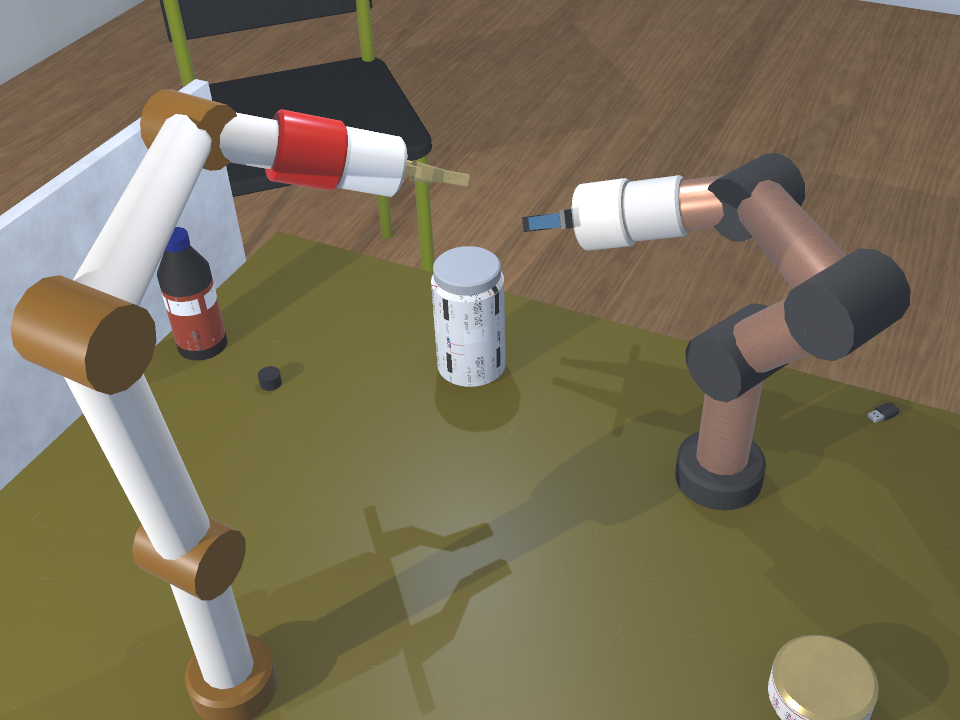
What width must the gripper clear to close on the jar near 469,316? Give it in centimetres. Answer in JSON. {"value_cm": 7.6}
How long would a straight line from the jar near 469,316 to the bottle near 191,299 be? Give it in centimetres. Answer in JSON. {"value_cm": 32.2}
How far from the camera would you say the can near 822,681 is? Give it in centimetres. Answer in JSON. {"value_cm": 89.0}
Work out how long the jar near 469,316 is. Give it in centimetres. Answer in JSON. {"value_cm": 15.8}
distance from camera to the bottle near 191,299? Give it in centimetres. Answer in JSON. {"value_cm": 121.8}
